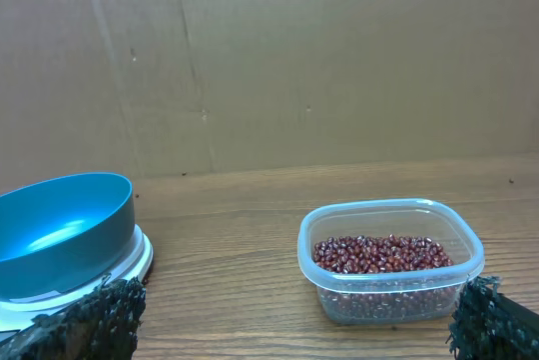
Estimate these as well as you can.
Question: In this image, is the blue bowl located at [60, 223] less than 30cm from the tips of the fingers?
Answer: no

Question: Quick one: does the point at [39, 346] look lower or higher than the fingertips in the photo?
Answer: lower

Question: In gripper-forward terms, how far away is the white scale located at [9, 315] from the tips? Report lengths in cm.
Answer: about 15.1cm

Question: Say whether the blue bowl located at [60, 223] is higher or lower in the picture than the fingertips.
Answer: higher

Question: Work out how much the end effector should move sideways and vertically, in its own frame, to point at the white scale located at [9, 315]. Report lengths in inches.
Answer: left: 11.0in / down: 6.9in

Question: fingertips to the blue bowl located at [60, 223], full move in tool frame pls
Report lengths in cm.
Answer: left: 29.9cm / down: 14.3cm / forward: 26.1cm

